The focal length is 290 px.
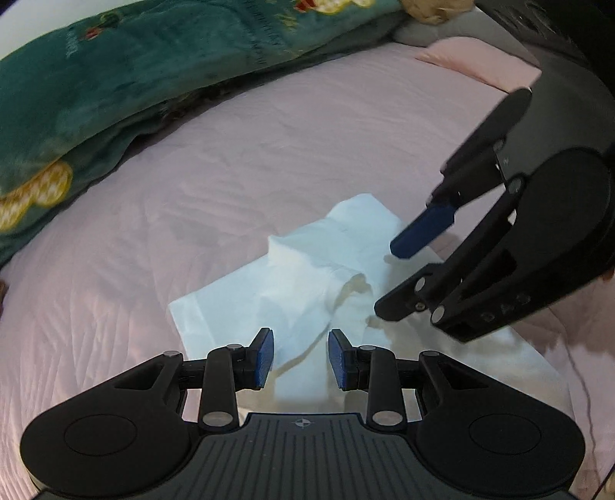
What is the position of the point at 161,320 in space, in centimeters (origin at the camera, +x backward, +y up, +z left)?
(-24.6, -5.0, 13.5)

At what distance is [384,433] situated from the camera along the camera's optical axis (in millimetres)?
57

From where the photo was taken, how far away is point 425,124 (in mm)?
378

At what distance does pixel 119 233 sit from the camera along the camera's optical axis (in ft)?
1.099

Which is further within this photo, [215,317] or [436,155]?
[436,155]

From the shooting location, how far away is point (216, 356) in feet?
0.317

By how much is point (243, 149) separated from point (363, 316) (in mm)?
309

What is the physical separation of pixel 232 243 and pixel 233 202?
2.62 inches

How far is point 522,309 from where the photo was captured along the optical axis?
7.7cm

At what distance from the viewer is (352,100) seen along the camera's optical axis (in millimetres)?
449

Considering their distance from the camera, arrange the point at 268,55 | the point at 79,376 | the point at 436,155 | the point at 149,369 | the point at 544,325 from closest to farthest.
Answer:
the point at 149,369
the point at 544,325
the point at 79,376
the point at 436,155
the point at 268,55

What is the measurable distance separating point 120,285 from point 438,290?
31.4 centimetres

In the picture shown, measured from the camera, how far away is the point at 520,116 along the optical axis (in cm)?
10.4

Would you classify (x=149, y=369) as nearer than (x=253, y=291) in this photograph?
Yes

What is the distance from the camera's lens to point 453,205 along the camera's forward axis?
0.156 meters

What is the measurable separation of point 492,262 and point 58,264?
0.508 metres

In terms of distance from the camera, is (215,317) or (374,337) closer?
(374,337)

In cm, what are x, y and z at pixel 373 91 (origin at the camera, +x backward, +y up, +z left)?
(-46.7, 33.7, -13.3)

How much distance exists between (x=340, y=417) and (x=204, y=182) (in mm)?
365

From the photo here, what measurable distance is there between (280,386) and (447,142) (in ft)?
1.221

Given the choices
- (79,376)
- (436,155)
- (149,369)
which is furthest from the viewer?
(436,155)

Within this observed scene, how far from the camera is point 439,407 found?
2.39 inches

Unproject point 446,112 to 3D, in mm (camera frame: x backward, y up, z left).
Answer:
(-398, 264, -243)
